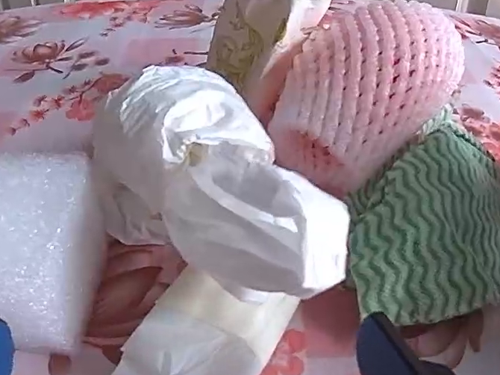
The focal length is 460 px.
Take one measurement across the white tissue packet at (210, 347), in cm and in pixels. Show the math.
Physical size ≈ 4.1 cm
Edges: (147, 315), (259, 372)
Size in pixels = √((259 - 147)² + (372 - 315)²) = 126 px
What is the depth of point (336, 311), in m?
0.17
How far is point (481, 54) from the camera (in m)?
0.35
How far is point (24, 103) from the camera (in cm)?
30.4
